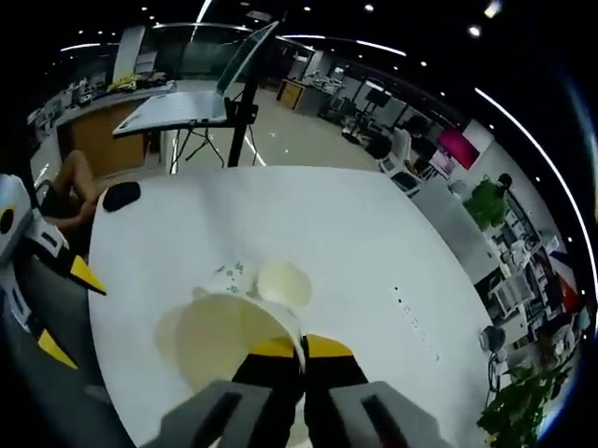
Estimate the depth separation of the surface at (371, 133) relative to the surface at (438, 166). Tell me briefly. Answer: About 1.56 meters further away.
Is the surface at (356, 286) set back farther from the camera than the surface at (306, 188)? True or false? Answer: false
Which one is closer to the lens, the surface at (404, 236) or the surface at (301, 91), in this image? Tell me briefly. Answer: the surface at (404, 236)
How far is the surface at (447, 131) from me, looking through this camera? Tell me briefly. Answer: It's about 1.67 meters away.
